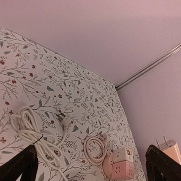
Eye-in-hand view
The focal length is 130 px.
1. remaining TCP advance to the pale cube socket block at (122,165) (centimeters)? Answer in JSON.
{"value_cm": 16.8}
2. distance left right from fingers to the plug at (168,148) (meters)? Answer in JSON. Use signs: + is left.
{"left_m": -0.109}
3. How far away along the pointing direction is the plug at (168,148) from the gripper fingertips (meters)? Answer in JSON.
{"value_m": 0.035}
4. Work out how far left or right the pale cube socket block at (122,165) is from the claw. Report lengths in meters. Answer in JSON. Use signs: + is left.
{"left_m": -0.106}
